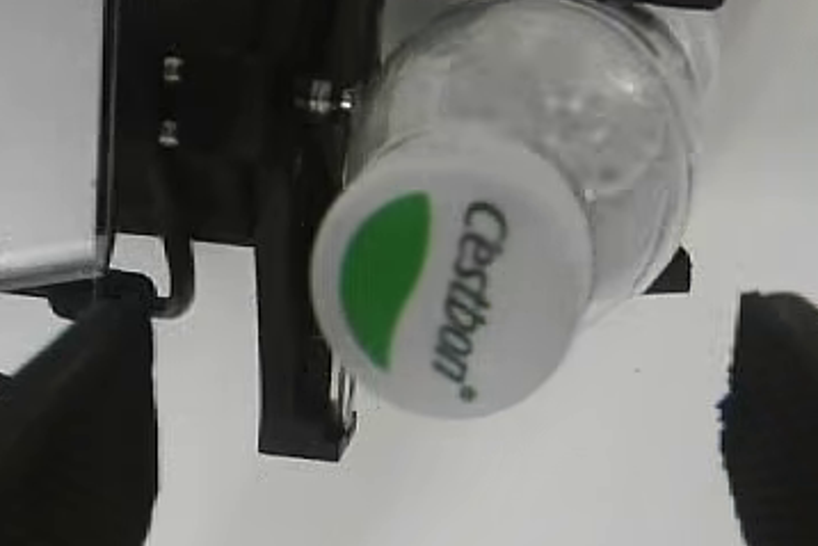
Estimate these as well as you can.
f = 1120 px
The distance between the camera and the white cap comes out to 5 inches.
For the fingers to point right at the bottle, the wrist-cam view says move up.
